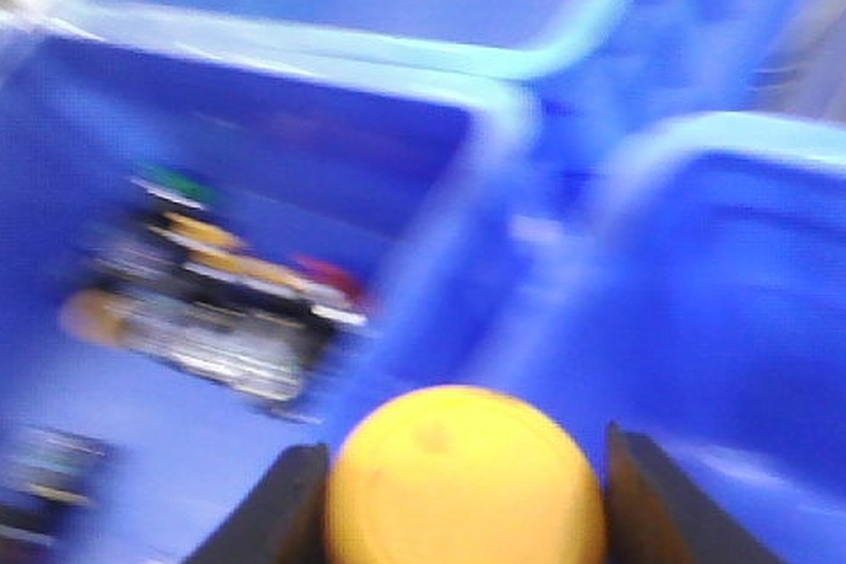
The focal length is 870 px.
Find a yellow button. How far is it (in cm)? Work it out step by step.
Location: (465, 522)
Endpoints: (327, 527), (603, 527)
Span in pixels = 603 - 327 = 276 px
True span: about 3.2 cm
Distance = focal length * true span / span in pixels = 870 * 3.2 / 276 = 10.1 cm
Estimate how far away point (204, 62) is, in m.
0.43
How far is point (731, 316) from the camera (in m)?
0.33
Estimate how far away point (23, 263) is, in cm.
60.9
